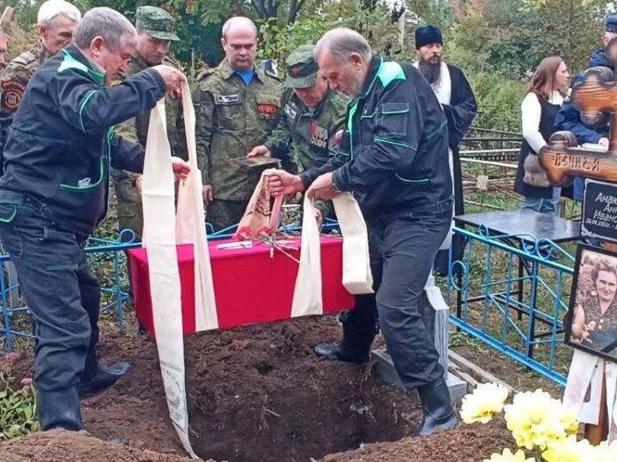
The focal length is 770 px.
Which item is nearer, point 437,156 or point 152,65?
point 437,156

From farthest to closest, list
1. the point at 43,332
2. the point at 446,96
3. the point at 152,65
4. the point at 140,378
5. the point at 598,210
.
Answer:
the point at 446,96 → the point at 152,65 → the point at 140,378 → the point at 43,332 → the point at 598,210

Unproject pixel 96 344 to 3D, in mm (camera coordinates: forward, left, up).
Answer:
(4035, 1078, -579)

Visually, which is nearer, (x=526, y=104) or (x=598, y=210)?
(x=598, y=210)

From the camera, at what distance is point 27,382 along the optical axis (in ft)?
11.5

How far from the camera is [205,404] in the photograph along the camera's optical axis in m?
3.94

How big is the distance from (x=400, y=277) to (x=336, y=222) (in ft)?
4.65

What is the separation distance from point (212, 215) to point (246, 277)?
1746 millimetres

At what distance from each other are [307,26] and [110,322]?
136 inches

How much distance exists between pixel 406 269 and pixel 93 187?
1405 mm

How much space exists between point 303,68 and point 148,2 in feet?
54.6

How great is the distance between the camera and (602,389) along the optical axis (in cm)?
266

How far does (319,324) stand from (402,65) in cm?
197

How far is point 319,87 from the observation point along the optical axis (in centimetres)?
444

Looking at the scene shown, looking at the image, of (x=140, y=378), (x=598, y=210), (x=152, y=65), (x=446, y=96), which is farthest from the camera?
(x=446, y=96)

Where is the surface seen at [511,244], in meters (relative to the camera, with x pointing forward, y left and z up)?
(5.18, -1.38, -0.09)

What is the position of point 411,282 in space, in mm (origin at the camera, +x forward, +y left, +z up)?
(3448, -464, -233)

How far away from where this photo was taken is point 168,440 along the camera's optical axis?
340 cm

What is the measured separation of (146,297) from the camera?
3641 millimetres

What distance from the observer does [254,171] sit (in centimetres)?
514

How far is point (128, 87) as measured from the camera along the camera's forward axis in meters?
3.11

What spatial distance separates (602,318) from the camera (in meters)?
2.62

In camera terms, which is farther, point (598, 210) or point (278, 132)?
point (278, 132)
